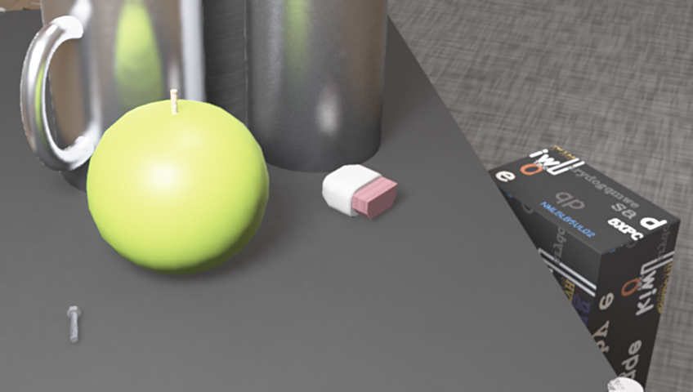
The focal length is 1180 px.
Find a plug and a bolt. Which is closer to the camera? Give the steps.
Plug: at (359, 191), depth ≈ 55.1 cm
Bolt: at (73, 322), depth ≈ 47.8 cm
Comparison: 47.8 < 55.1
Answer: bolt
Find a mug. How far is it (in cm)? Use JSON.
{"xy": [106, 71], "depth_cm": 53.0}
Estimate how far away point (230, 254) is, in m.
0.498
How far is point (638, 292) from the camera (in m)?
0.649
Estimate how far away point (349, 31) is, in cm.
55.6
